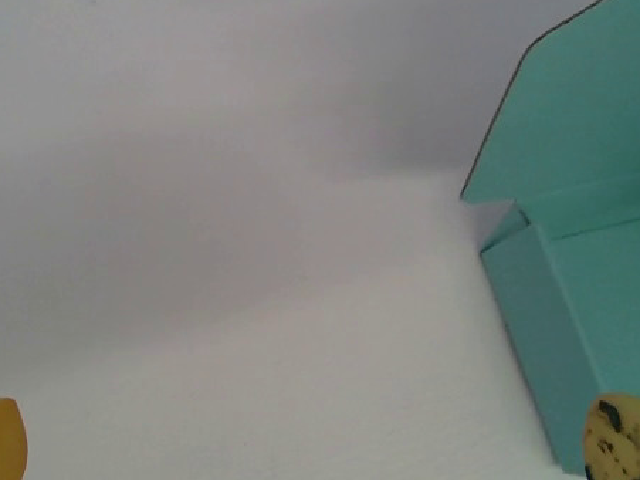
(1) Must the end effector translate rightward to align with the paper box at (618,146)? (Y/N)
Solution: Y
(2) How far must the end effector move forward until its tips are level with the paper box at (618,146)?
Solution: Approximately 0.150 m.
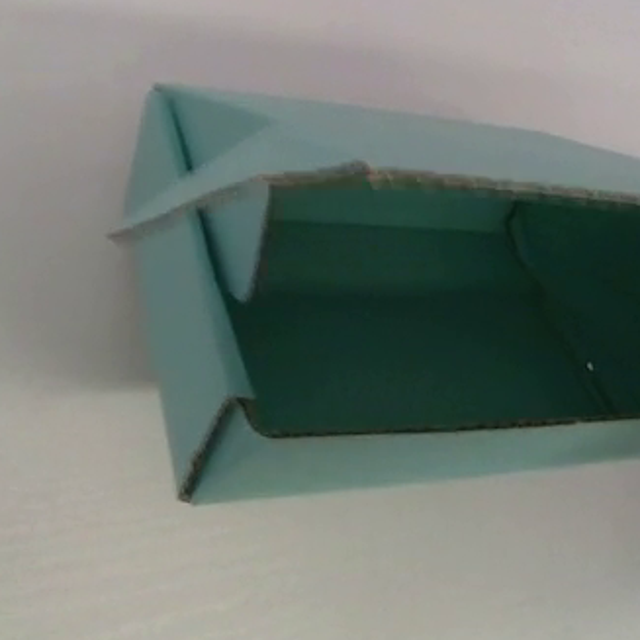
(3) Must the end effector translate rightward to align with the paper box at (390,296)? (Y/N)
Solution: Y
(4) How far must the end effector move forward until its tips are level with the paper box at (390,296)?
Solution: Approximately 0.165 m.
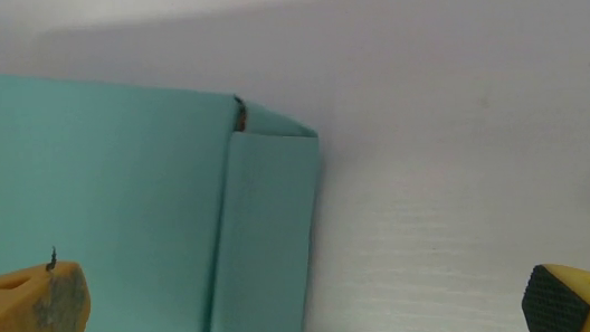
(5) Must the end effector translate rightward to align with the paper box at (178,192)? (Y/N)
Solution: N
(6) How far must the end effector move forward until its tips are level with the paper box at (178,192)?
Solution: Approximately 0.034 m.
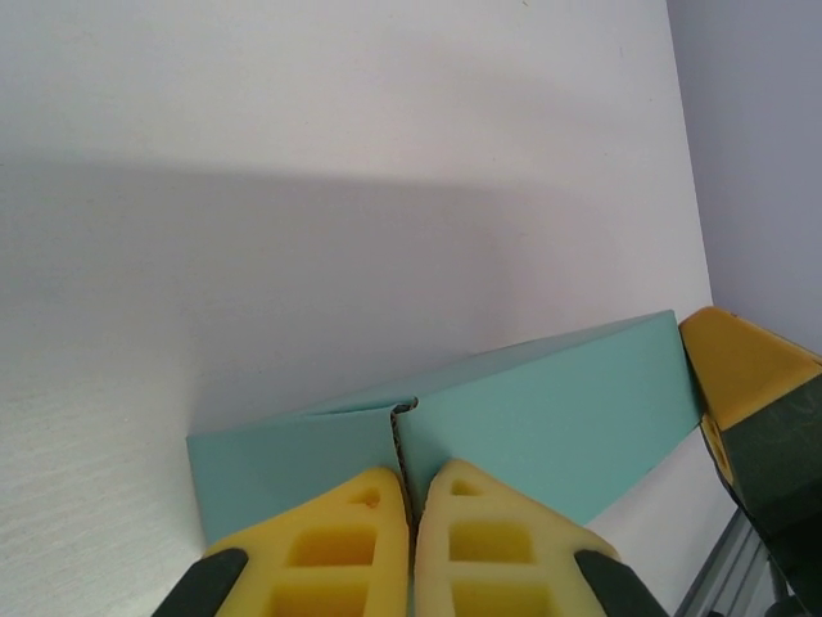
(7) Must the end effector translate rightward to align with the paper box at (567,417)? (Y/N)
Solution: Y
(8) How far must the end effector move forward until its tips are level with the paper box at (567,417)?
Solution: Approximately 0.031 m.
